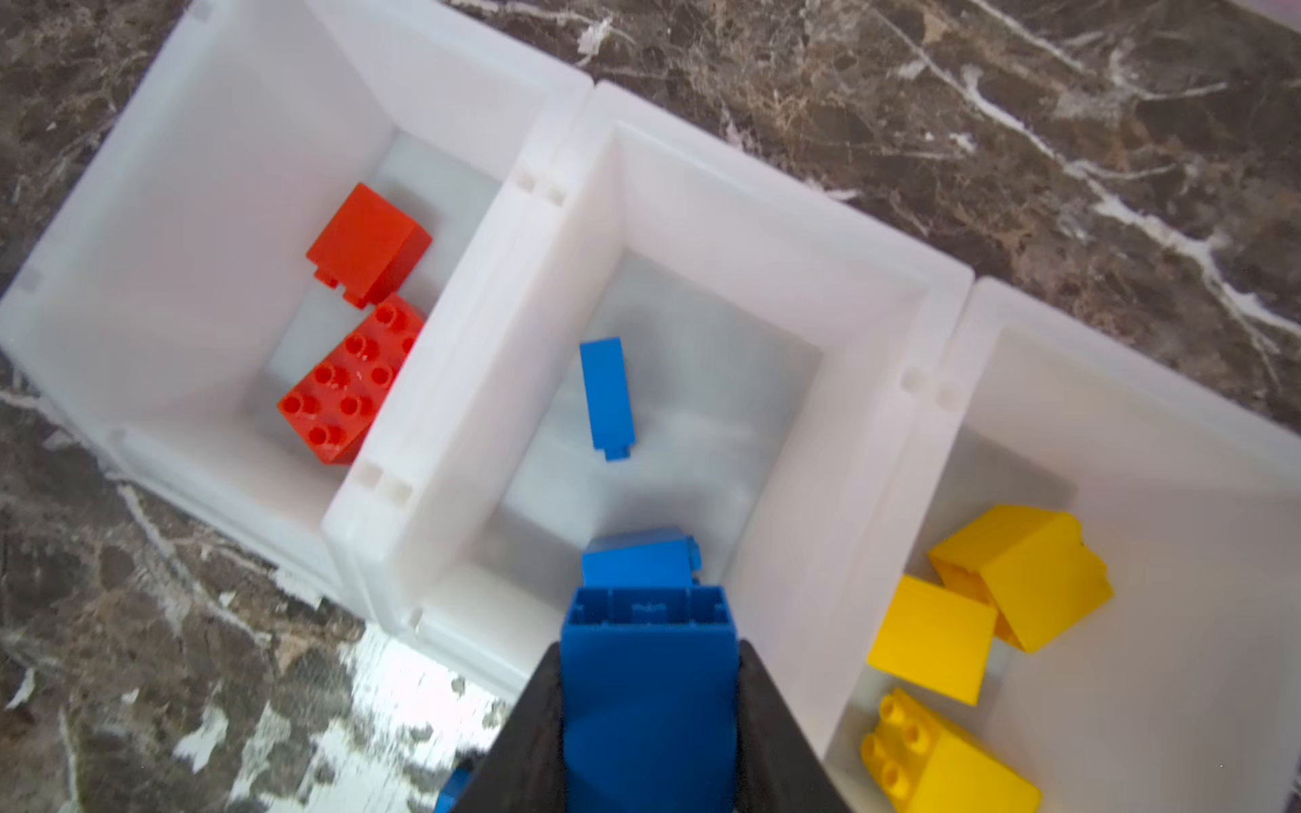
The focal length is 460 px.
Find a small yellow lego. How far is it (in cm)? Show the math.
Position in the image: (1018, 563)
Opposite edges: (982, 601), (1082, 533)
Size in pixels = sqrt((1082 - 982)^2 + (601 - 533)^2) = 121 px
Real size ≈ 4.3 cm
Depth = focal length * real size / size in pixels = 460 * 4.3 / 121 = 16.3 cm
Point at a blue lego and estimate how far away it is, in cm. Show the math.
Position in the image: (603, 353)
Opposite edges: (599, 341), (617, 459)
Size in pixels = sqrt((617 - 599)^2 + (459 - 341)^2) = 119 px
Real size ≈ 4.2 cm
Depth = focal length * real size / size in pixels = 460 * 4.2 / 119 = 16.2 cm
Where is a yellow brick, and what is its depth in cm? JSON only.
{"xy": [937, 628], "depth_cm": 15.9}
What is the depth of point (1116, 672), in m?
0.15
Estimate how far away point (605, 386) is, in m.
0.17
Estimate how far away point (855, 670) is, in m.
0.12
